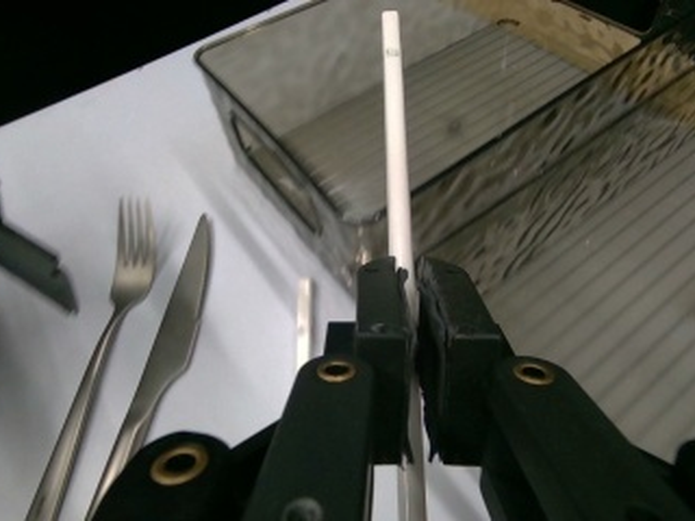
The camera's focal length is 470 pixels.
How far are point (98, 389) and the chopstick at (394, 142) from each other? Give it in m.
0.199 m.
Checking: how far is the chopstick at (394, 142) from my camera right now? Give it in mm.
129 mm.
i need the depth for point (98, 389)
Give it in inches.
9.3 in.
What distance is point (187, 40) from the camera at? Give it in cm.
42.9 cm.
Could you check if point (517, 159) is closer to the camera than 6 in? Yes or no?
No.
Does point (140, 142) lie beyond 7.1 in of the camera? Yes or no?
Yes.
